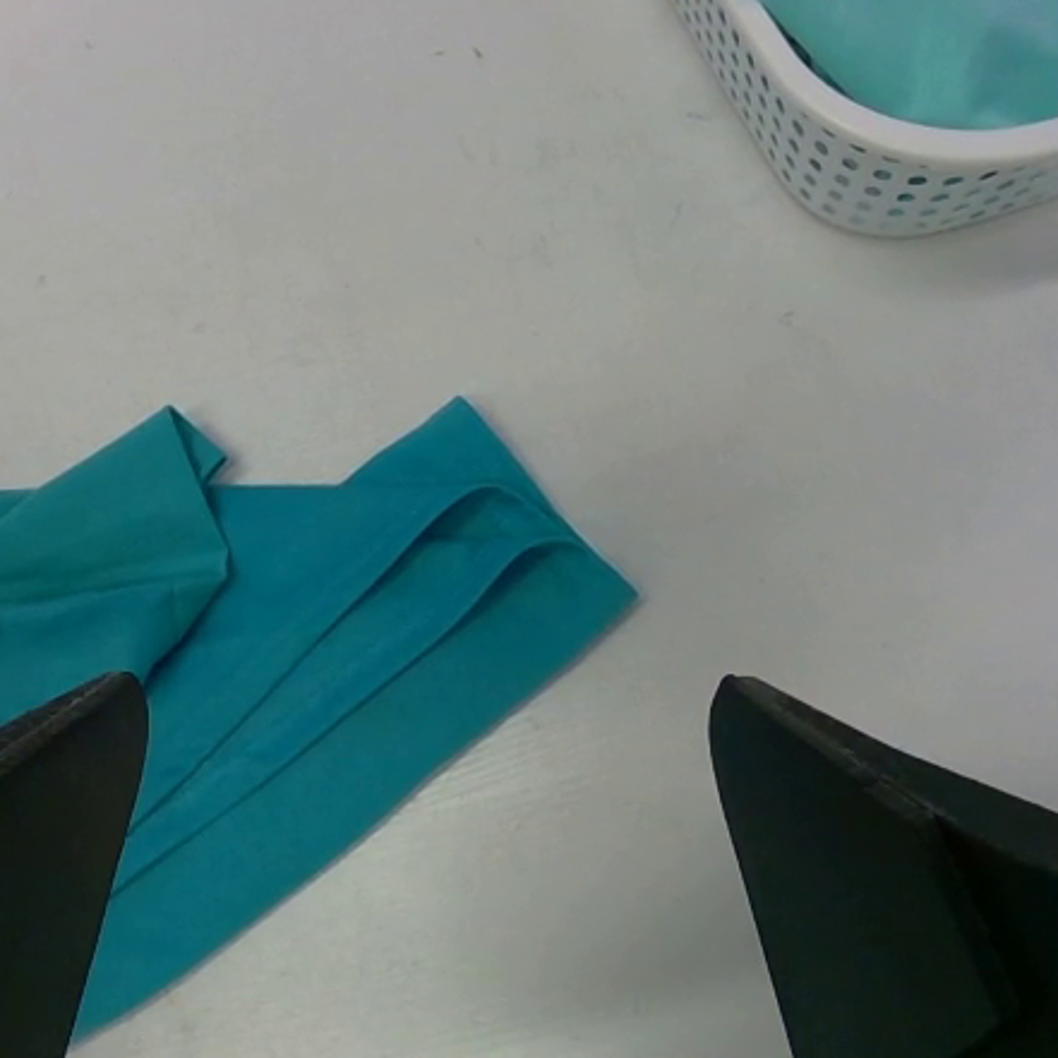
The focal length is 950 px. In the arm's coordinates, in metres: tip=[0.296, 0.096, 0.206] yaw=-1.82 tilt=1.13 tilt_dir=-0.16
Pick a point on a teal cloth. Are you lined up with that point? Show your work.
Teal cloth: pixel (361, 624)
Spot straight below the gripper: (519, 752)
Gap right in the image ≈ -0.057 m
Gap up in the image ≈ 0.047 m
Image right, in the arm's axes = (cos(yaw), sin(yaw)) = (cos(-1.82), sin(-1.82)) = (-0.247, -0.969)
Image up, in the arm's axes = (-sin(yaw), cos(yaw)) = (0.969, -0.247)
Move = gap right × image right + gap up × image up = -0.057 × (-0.247, -0.969) + 0.047 × (0.969, -0.247) = (0.060, 0.044) m
Target = tip + move = (0.296, 0.096) + (0.060, 0.044) = (0.356, 0.140) m
Length of the move = √(0.060² + 0.044²) = 0.074 m
Lined up (within 0.02 m)? 0.074 ≥ 0.02, so no
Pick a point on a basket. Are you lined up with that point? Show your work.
Basket: pixel (881, 176)
Spot straight below the gripper: (519, 752)
Gap right in the image ≈ 0.136 m
Gap up in the image ≈ 0.195 m
Image right, in the arm's axes = (cos(yaw), sin(yaw)) = (cos(-1.82), sin(-1.82)) = (-0.247, -0.969)
Image up, in the arm's axes = (-sin(yaw), cos(yaw)) = (0.969, -0.247)
Move = gap right × image right + gap up × image up = 0.136 × (-0.247, -0.969) + 0.195 × (0.969, -0.247) = (0.155, -0.180) m
Target = tip + move = (0.296, 0.096) + (0.155, -0.180) = (0.451, -0.084) m
Length of the move = √(0.155² + (-0.180)²) = 0.238 m
Lined up (within 0.02 m)? 0.238 ≥ 0.02, so no
